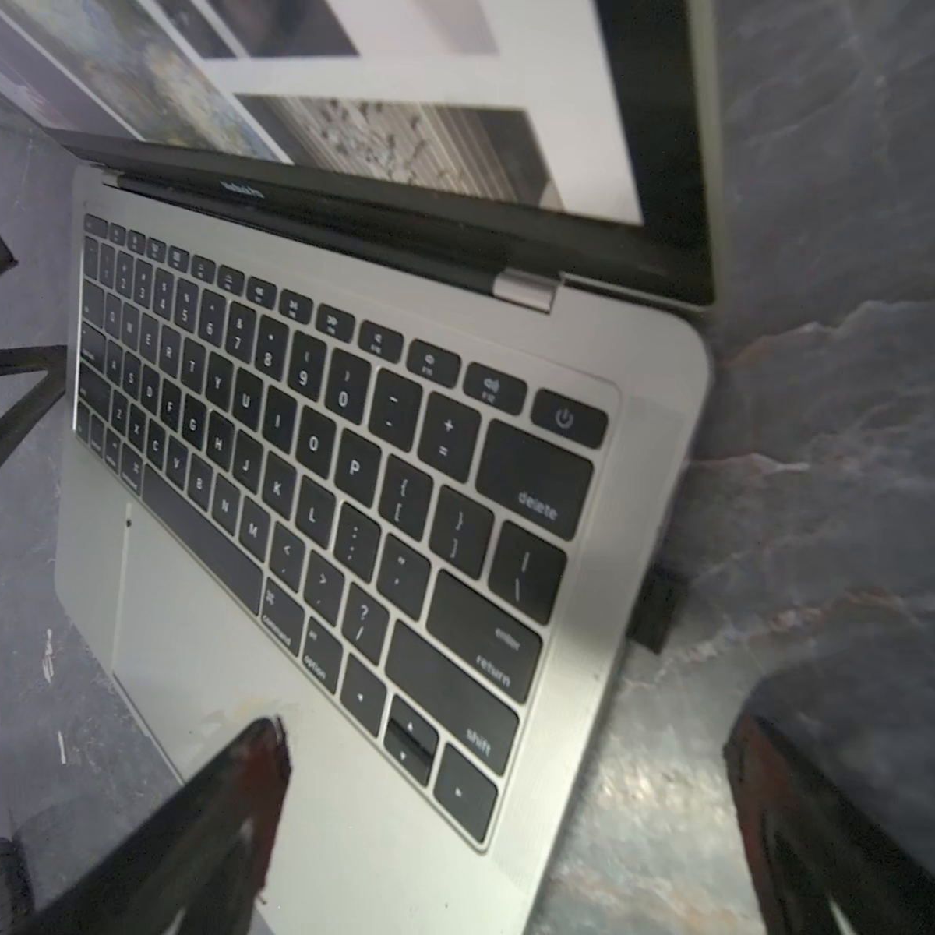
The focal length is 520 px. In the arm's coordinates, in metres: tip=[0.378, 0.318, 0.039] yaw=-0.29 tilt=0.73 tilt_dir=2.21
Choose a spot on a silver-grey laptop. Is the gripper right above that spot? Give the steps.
Silver-grey laptop: pixel (393, 245)
Going straight down, the gripper lands at: (559, 708)
Gap right in the picture ≈ -0.050 m
Gap up in the picture ≈ 0.099 m
Picture right, in the arm's axes = (cos(yaw), sin(yaw)) = (cos(-0.29), sin(-0.29)) = (0.958, -0.286)
Picture up, in the arm's axes = (-sin(yaw), cos(yaw)) = (0.286, 0.958)
Move = gap right × picture right + gap up × picture up = -0.050 × (0.958, -0.286) + 0.099 × (0.286, 0.958) = (-0.020, 0.109) m
Goal = tip + move = (0.378, 0.318) + (-0.020, 0.109) = (0.358, 0.427) m
Length of the move = √((-0.020)² + 0.109²) = 0.111 m
Lined up (within 0.02 m)? 0.111 ≥ 0.02, so no
